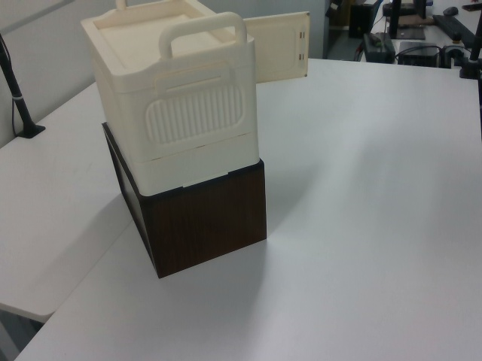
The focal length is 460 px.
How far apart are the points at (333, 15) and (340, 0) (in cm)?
5.1
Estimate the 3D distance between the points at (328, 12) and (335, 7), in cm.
2.0
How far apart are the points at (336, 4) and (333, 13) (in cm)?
2.2
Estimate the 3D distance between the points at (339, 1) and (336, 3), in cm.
1.8
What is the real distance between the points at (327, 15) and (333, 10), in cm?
2.0
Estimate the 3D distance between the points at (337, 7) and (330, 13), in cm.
2.0
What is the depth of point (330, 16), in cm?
111.8
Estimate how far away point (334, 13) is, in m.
1.12
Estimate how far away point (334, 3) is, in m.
1.09
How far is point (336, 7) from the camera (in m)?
1.10
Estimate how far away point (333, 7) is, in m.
1.10
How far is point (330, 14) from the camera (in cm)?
111.5
